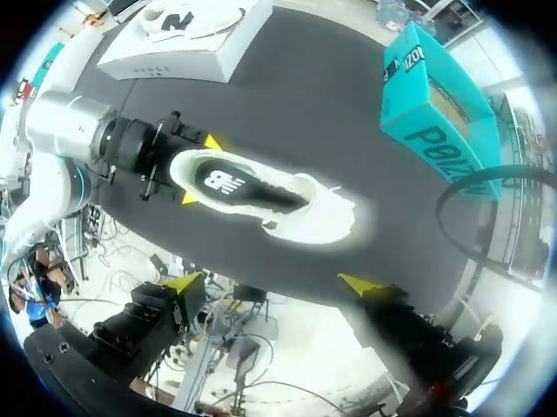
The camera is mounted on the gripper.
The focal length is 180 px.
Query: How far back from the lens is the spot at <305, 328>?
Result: about 118.0cm
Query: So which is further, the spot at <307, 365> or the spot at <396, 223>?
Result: the spot at <307, 365>
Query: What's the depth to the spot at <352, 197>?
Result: about 32.8cm
